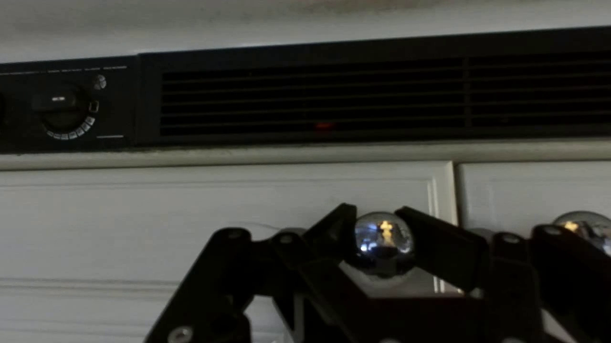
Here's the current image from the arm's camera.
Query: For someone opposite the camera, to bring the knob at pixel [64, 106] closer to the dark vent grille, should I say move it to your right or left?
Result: left
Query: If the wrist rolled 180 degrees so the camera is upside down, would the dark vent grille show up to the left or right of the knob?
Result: left
